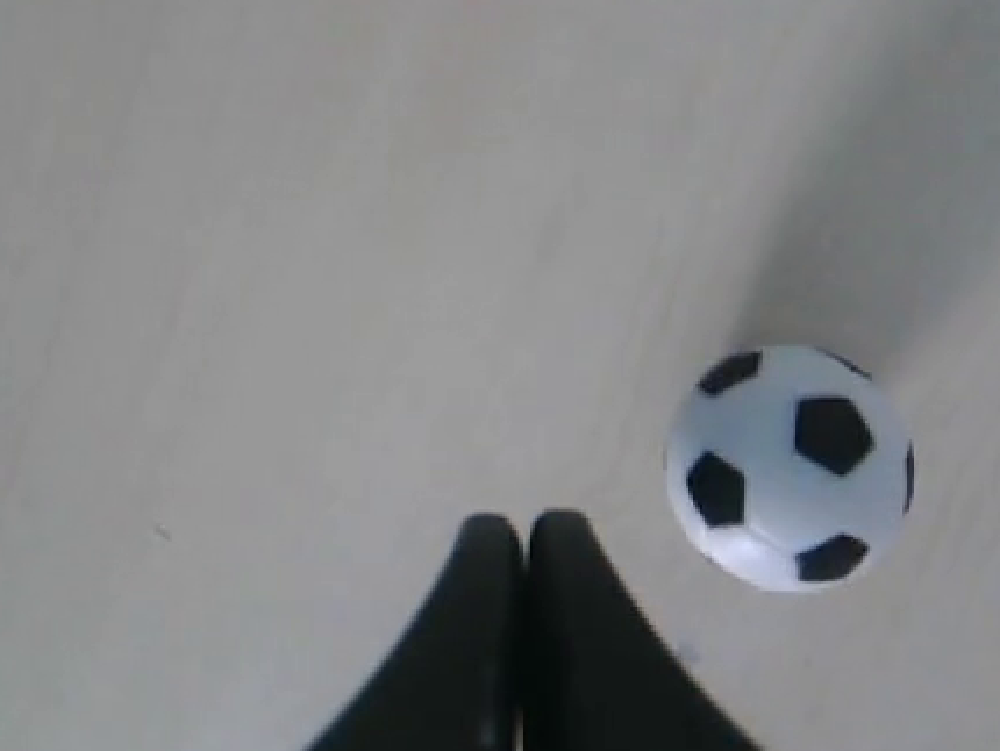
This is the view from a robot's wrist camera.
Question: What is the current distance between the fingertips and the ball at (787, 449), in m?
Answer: About 0.048 metres from the ball at (787, 449).

